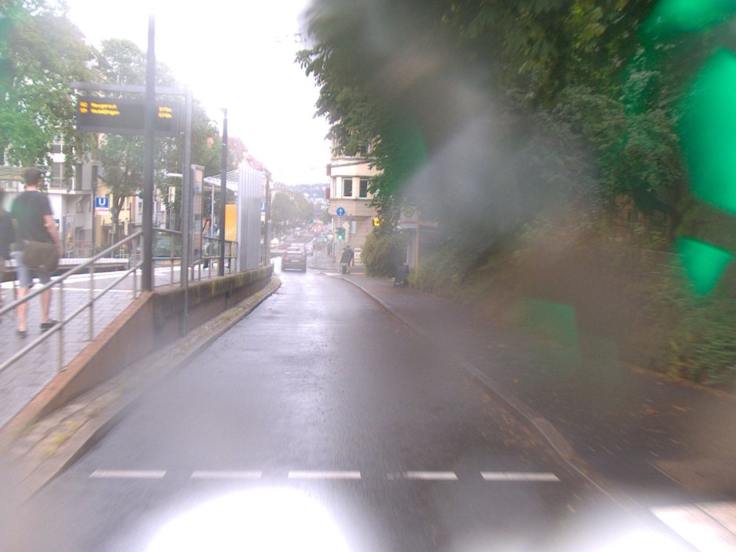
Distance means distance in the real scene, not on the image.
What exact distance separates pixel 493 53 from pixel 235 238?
54.4 feet

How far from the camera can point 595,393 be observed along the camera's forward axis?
9.52 metres

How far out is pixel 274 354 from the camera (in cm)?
1376

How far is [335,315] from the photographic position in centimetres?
2329

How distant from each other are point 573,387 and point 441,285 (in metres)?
21.7

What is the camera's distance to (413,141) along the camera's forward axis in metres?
21.4

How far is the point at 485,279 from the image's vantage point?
2820cm

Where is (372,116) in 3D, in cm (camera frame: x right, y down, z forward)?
(11, -379, 2275)

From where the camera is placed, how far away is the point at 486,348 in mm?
14293

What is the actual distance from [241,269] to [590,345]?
1609 cm

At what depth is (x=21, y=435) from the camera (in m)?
7.00

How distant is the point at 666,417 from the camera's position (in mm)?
8249

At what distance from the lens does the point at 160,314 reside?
42.7 ft

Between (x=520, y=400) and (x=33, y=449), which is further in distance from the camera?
(x=520, y=400)

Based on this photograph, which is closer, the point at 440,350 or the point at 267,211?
the point at 440,350

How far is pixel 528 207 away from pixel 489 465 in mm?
15925

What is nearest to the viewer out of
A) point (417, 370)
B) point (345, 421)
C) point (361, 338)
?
point (345, 421)

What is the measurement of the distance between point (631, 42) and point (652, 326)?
430 centimetres

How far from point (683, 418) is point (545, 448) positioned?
1.64 meters

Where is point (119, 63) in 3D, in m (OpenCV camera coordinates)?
(-20.31, -16.59, 74.41)

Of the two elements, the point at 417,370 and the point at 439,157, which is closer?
the point at 417,370

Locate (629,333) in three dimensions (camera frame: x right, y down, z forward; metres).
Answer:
(3.68, 0.78, 12.88)

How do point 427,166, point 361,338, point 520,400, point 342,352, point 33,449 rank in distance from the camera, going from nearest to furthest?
point 33,449 < point 520,400 < point 342,352 < point 361,338 < point 427,166
